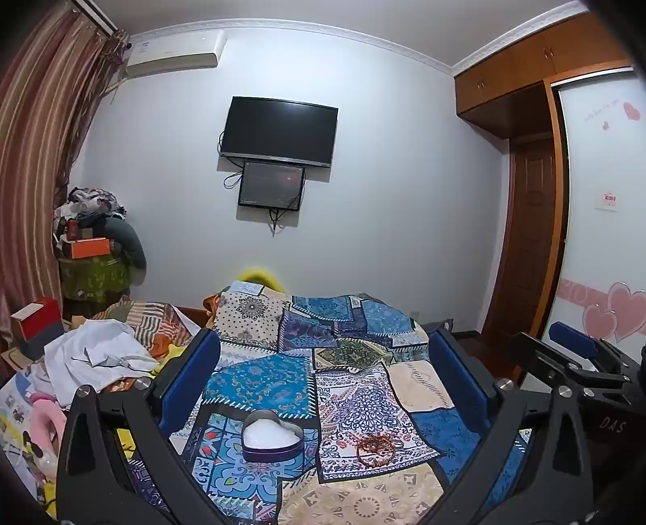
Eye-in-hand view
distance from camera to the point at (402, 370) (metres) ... 0.6
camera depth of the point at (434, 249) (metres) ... 1.9
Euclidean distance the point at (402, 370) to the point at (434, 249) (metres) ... 1.5
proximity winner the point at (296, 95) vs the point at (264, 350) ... point at (264, 350)
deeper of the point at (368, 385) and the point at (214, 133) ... point at (214, 133)
